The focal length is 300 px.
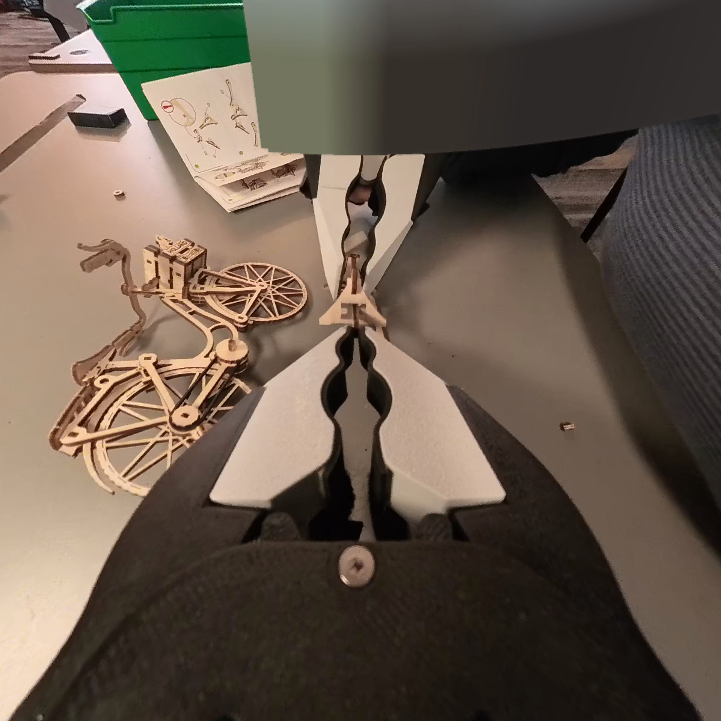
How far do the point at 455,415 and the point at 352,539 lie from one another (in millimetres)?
93

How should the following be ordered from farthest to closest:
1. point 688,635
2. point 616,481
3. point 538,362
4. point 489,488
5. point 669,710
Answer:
point 538,362 > point 616,481 > point 688,635 > point 489,488 > point 669,710

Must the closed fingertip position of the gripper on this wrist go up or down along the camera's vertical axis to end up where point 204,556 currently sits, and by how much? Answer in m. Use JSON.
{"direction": "down", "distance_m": 0.051}

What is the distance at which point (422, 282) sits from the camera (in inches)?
9.37

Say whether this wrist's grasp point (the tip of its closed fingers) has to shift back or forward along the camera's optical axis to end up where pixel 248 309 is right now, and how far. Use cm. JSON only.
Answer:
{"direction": "forward", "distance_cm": 4.4}

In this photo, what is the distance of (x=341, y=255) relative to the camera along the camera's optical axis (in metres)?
0.195

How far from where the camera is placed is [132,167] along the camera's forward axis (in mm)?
339

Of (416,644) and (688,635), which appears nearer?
(416,644)

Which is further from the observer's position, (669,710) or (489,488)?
(489,488)

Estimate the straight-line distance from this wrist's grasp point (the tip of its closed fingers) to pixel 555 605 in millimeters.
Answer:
122

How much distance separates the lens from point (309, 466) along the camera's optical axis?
7.1 cm

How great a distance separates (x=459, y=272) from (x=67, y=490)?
0.281 metres

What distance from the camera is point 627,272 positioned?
178 millimetres

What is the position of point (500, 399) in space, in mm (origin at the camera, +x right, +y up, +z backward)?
(84, -23, -182)

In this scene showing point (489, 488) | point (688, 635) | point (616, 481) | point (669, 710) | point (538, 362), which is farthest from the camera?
point (538, 362)

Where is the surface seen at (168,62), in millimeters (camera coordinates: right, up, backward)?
(-231, 357, -363)

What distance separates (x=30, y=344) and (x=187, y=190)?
202mm

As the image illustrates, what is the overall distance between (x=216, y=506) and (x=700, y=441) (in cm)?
20.0

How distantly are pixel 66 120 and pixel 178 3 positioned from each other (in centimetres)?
23.9

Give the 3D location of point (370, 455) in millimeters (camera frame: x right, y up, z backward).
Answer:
(5, -51, -163)

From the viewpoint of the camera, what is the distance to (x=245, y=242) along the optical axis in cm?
26.4

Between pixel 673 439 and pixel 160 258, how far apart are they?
315 millimetres

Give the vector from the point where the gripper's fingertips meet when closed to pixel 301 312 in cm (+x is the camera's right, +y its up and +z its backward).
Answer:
(-4.3, 2.0, -6.8)

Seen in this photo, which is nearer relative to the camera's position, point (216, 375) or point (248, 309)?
point (216, 375)

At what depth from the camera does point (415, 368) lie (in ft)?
0.343

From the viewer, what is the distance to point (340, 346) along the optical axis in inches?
4.63

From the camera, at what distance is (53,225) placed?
0.907 feet
